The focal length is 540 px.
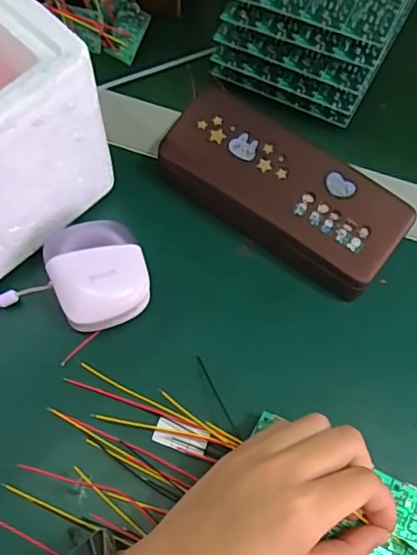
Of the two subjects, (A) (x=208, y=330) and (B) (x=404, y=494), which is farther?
(A) (x=208, y=330)

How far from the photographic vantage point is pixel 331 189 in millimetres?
327

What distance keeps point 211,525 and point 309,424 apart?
0.228ft

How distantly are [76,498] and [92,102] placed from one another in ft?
0.687

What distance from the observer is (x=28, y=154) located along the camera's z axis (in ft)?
0.912

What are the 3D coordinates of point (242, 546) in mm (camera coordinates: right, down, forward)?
(14, 112, 209)

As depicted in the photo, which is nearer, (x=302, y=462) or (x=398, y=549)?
(x=302, y=462)

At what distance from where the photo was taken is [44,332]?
31.9 centimetres

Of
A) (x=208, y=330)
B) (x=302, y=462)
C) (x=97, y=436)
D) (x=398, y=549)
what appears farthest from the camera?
(x=208, y=330)

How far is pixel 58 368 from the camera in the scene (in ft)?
1.011

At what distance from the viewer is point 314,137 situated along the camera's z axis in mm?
395

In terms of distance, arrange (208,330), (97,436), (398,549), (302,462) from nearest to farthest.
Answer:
(302,462), (398,549), (97,436), (208,330)

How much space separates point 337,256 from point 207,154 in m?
0.099

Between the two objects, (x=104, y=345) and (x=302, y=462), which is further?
(x=104, y=345)

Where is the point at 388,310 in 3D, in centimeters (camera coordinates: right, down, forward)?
(10.9, 2.1, 33.1)

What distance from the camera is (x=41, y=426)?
0.966 ft

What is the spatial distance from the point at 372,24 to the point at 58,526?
1.116ft

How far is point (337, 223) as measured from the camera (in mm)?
319

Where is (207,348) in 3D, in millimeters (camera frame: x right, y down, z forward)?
(-1, 43, 318)

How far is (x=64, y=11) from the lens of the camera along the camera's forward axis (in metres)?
0.413

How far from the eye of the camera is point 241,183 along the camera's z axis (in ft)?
1.084

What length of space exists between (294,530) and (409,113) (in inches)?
12.36

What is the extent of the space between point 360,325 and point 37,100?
0.699 ft
